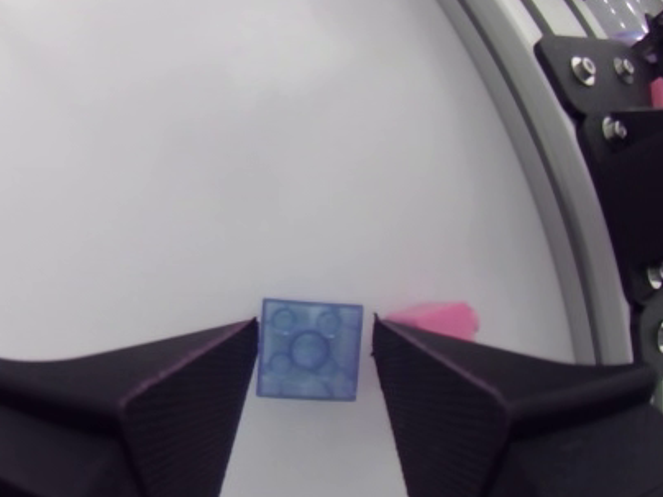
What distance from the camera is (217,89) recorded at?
0.464ft

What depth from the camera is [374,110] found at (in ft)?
0.494

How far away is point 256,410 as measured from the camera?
0.419ft

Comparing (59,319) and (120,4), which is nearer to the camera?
(59,319)

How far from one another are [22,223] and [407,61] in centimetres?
19.2

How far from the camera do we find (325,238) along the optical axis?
14.0cm

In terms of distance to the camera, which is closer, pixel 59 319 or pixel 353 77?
pixel 59 319

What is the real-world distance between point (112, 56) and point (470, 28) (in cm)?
17.6

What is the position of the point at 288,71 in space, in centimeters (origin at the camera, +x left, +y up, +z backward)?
(1.8, 7.7, -14.7)

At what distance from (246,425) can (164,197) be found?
0.093 m

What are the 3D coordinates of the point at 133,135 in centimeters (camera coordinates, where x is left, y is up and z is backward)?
(8.2, 4.6, -13.4)

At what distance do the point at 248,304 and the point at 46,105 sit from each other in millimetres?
136

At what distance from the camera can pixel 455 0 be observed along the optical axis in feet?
0.502

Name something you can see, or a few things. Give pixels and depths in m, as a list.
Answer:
- table [133, 158]: 0.133 m
- blue brick [309, 353]: 0.113 m

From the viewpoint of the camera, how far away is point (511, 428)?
0.039m

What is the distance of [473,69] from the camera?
0.163 metres

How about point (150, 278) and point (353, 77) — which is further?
point (353, 77)

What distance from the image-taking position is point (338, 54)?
152 millimetres
